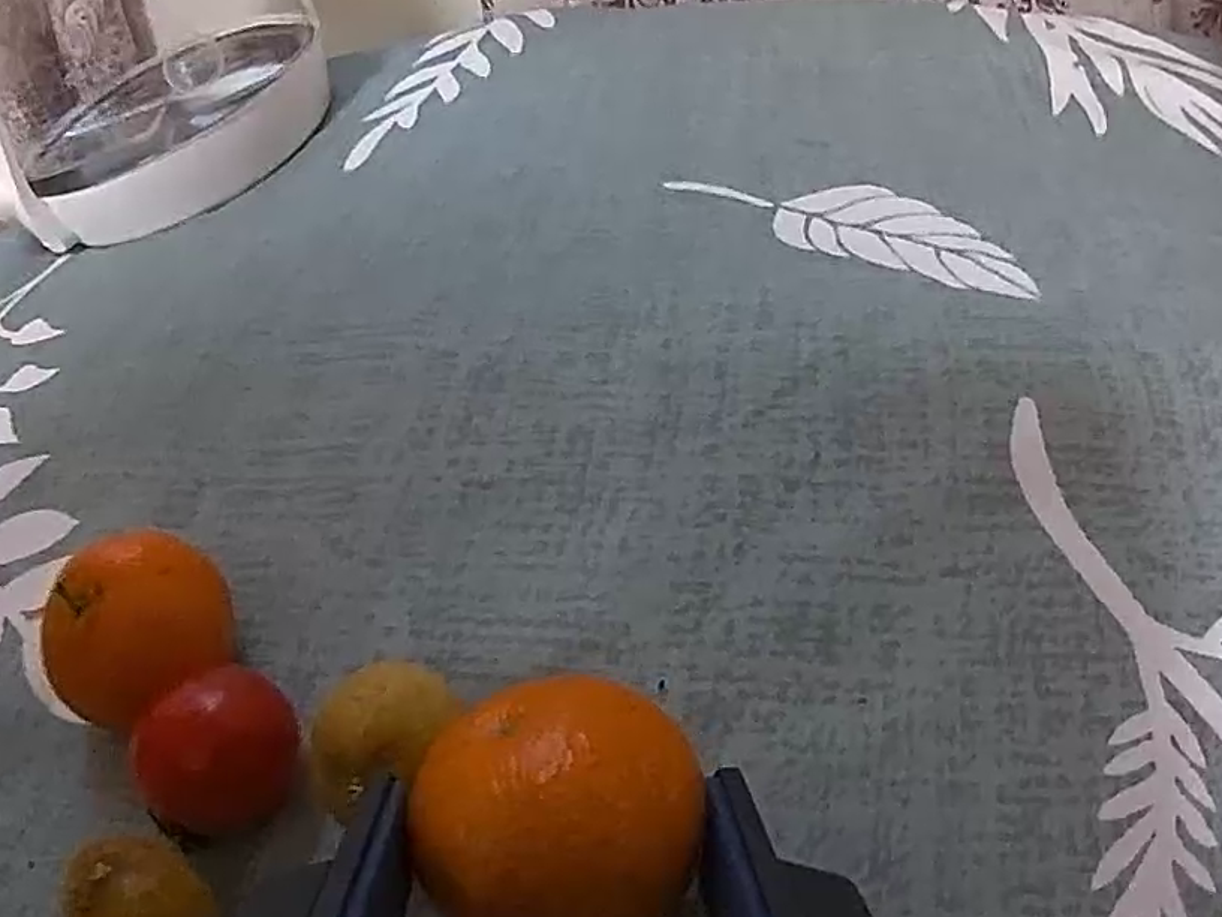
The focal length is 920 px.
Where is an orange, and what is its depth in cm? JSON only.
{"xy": [559, 799], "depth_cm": 10.5}
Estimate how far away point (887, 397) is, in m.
0.180
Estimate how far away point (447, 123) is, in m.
0.320
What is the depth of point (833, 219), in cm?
22.7
